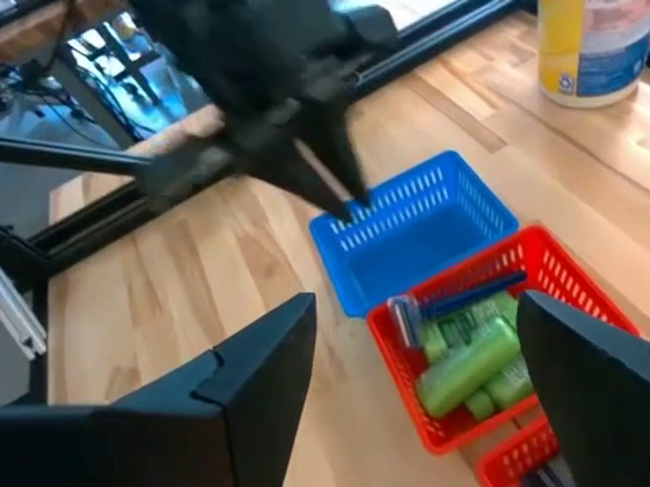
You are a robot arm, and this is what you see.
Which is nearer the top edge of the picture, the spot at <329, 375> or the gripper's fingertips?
The gripper's fingertips are closer to the top edge than the spot at <329, 375>.

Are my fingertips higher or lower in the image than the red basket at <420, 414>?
In the image, the fingertips appear higher than the red basket at <420, 414>.

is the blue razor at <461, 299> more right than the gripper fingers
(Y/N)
Y

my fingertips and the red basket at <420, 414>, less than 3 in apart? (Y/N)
N

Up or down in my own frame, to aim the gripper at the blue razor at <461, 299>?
Go down.

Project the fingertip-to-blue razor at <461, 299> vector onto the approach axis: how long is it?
That'd be 8.4 in.

